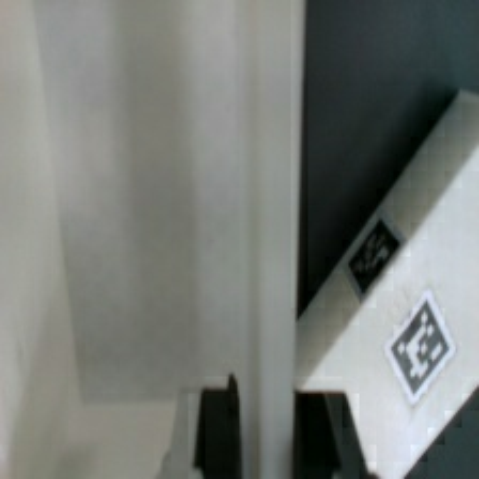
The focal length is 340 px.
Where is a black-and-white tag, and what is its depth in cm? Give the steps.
Position in the image: (422, 345)
Opposite edges: (399, 330), (443, 364)
Apparent size = √((443 − 399)² + (364 − 330)²) = 56 px
True size ≈ 2.5 cm
Depth = focal length × true size ÷ apparent size = 340 × 2.5 ÷ 56 = 15.2 cm
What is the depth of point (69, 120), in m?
0.131
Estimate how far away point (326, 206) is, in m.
0.170
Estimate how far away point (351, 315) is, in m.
0.154
